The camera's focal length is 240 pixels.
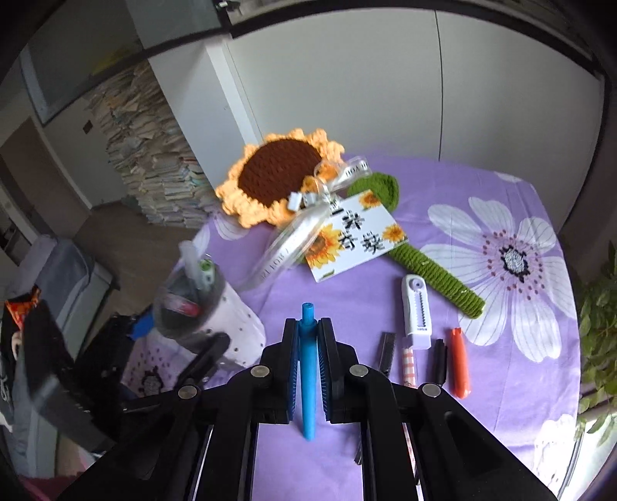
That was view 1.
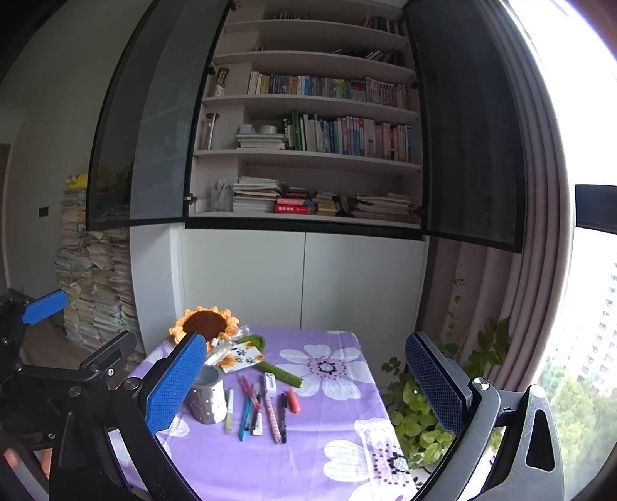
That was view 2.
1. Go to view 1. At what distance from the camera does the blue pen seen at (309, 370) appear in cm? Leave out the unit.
13.1
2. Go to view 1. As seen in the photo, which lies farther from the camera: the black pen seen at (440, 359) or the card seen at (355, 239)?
card
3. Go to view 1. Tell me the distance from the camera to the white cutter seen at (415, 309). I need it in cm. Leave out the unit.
20.0
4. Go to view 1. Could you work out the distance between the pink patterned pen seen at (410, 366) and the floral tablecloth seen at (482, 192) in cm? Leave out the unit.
29.3
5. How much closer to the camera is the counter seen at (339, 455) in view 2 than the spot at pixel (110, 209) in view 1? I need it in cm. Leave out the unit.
173.9
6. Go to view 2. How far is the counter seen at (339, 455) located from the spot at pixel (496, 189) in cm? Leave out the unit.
77.9
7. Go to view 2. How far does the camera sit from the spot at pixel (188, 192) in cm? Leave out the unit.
86.1
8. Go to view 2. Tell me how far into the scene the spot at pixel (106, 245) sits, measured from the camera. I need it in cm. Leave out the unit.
89.9
